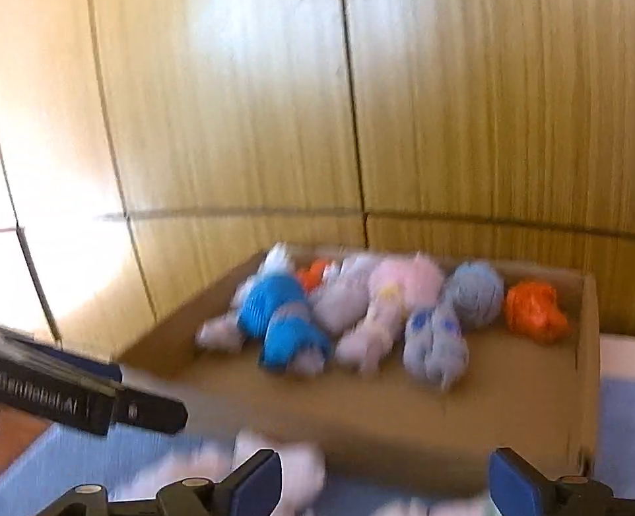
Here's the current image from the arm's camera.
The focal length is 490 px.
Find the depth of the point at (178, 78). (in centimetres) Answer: Estimated at 48.1cm.
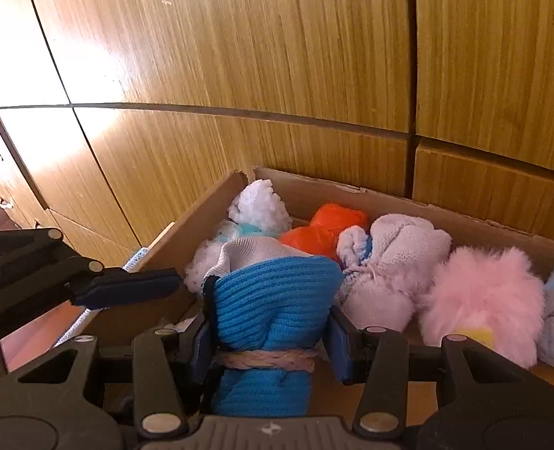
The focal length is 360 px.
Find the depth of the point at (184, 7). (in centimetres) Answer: Estimated at 17.7cm.
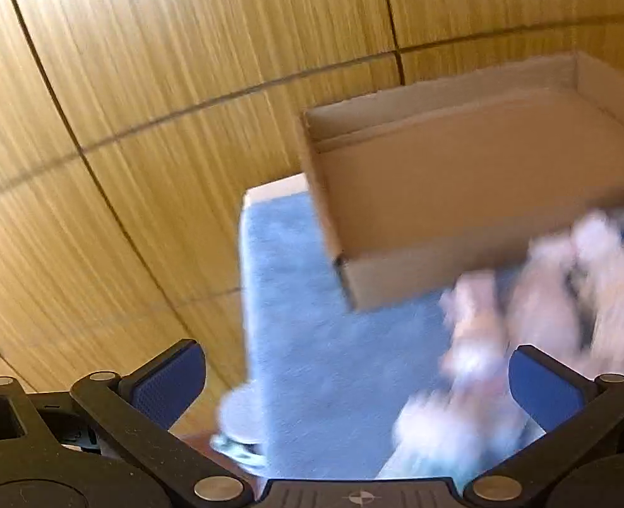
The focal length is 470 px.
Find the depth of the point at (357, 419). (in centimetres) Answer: Estimated at 25.6cm.
